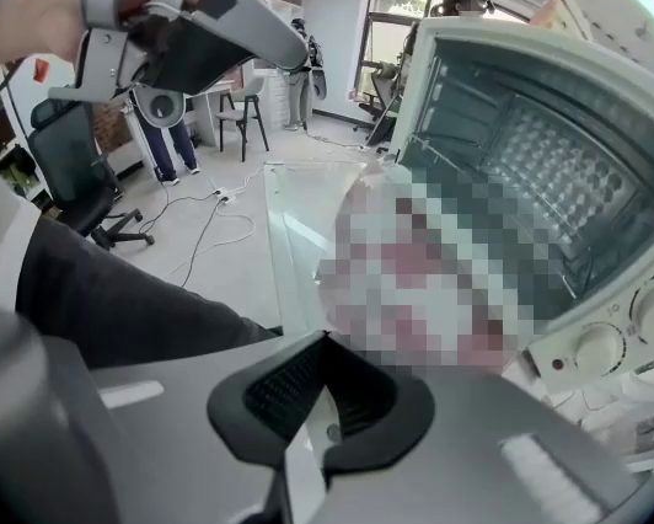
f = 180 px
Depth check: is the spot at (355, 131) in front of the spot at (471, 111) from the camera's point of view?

No

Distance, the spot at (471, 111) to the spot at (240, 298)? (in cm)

105.2

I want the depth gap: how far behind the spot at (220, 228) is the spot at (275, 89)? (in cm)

65.5

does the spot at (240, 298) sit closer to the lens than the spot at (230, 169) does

Yes

